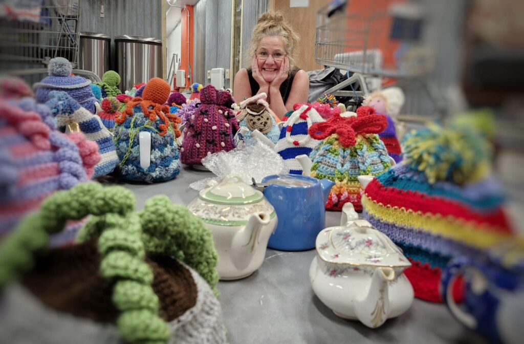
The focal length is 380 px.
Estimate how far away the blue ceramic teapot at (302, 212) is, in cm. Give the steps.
Edges: (297, 174), (297, 251)
True size ≈ 13.1 cm
Size in pixels = 251 − 174 = 77 px
Depth = focal length × true size / size in pixels = 380 × 13.1 / 77 = 64.6 cm
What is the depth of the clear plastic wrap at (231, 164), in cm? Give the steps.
Edges: (189, 187), (278, 154)
True size ≈ 22.2 cm
Size in pixels = √((278 − 189)² + (187 − 154)²) = 95 px
Depth = focal length × true size / size in pixels = 380 × 22.2 / 95 = 88.8 cm
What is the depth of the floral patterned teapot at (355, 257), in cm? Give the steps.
Edges: (319, 231), (407, 310)
True size ≈ 13.5 cm
Size in pixels = √((407 − 319)² + (310 − 231)²) = 118 px
Depth = focal length × true size / size in pixels = 380 × 13.5 / 118 = 43.5 cm
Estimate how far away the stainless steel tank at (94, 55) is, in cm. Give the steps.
Edges: (99, 33), (99, 78)
True size ≈ 27.4 cm
Size in pixels = 78 − 33 = 45 px
Depth = focal length × true size / size in pixels = 380 × 27.4 / 45 = 231.4 cm
